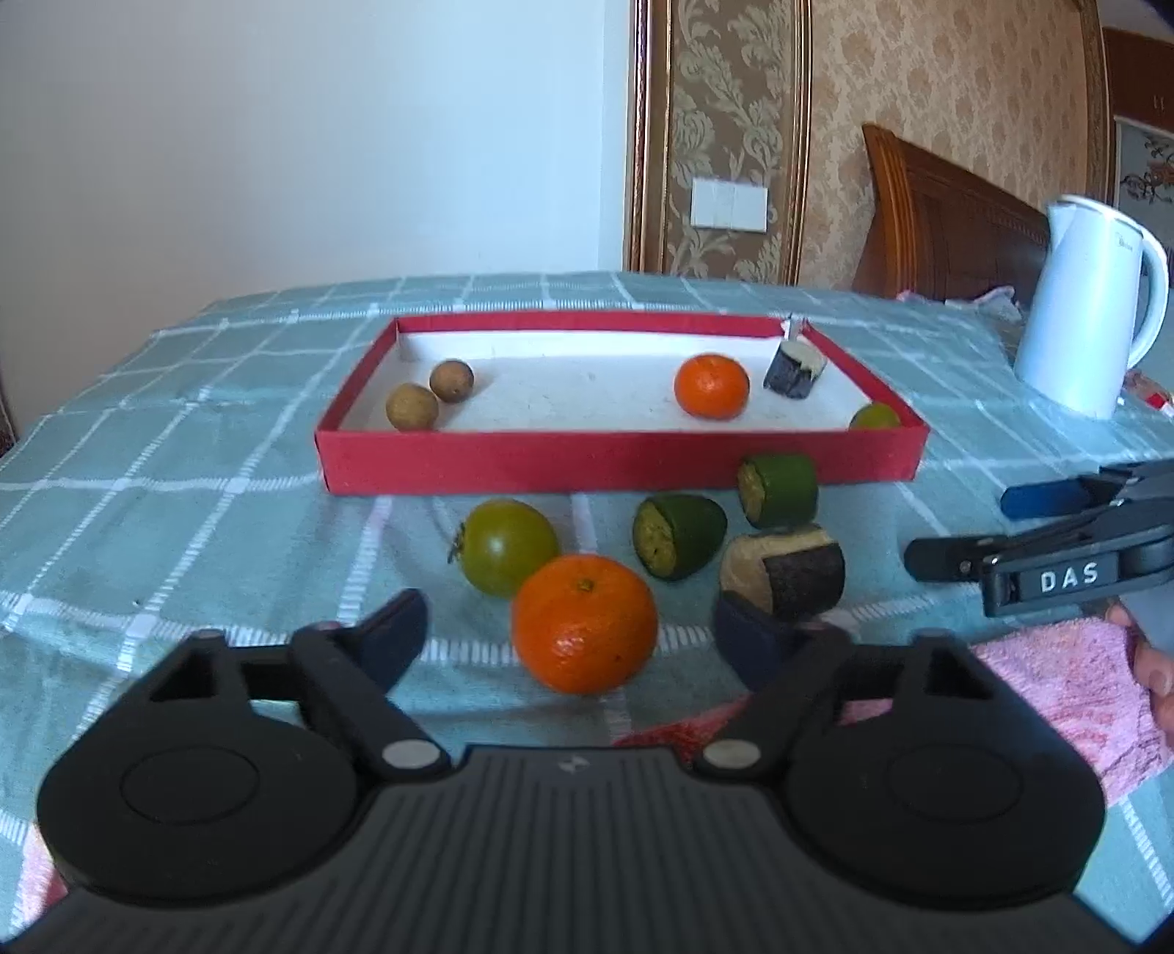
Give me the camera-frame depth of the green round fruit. Looks like 18.2 cm.
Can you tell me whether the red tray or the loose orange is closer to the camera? The loose orange, it seems.
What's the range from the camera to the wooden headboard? Depth: 106.3 cm.
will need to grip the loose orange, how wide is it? Roughly 4.3 cm.
